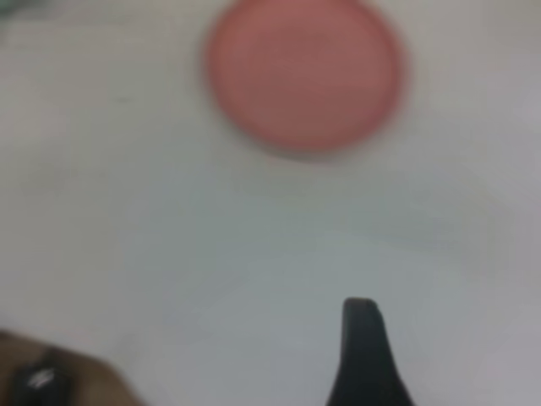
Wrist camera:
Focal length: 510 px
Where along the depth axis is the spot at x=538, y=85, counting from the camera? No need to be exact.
51 cm
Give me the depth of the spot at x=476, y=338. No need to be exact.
41 cm
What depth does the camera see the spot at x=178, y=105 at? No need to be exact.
51 cm
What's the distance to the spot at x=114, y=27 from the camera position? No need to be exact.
56 cm
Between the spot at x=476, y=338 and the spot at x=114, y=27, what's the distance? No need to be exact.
47 cm
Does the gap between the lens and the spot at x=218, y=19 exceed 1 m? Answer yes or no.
No
